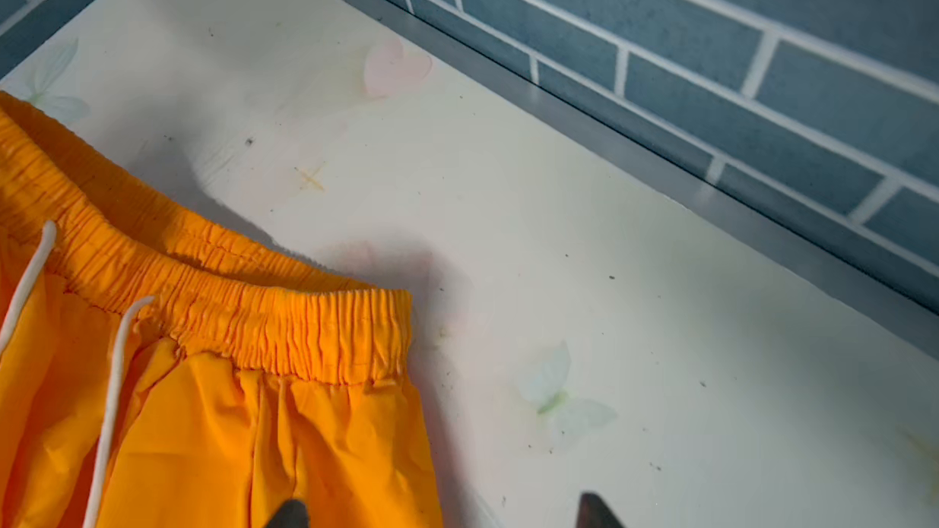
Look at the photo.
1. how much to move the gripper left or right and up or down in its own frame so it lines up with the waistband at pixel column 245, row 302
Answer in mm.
88 mm left / 57 mm down.
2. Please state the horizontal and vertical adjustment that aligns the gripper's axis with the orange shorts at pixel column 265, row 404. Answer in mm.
74 mm left / 87 mm down.
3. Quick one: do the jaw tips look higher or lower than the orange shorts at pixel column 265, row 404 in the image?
Lower.
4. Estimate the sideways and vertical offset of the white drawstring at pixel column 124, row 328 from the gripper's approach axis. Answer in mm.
147 mm left / 67 mm down.
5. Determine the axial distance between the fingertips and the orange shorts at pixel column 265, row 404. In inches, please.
4.5 in.
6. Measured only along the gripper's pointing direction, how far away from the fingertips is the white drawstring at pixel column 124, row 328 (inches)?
5.6 in.
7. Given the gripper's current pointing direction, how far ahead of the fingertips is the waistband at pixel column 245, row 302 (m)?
0.148 m.
